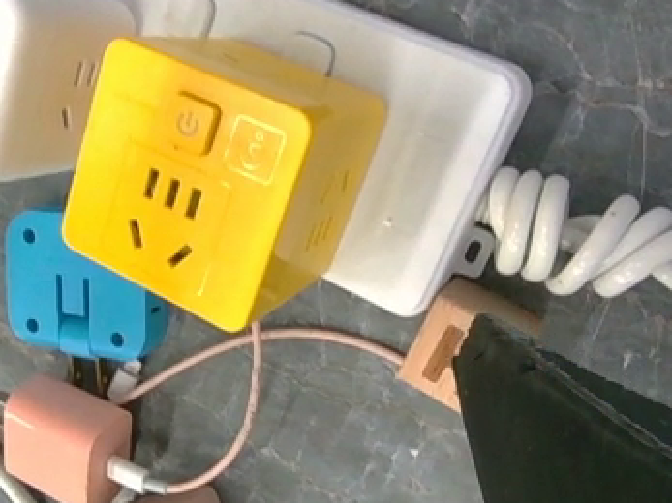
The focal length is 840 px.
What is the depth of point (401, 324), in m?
0.281
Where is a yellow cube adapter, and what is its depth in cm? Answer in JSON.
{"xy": [221, 177], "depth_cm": 20.1}
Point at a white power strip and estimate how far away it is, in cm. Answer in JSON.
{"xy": [438, 138], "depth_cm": 23.5}
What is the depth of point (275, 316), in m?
0.300
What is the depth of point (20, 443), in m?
0.322
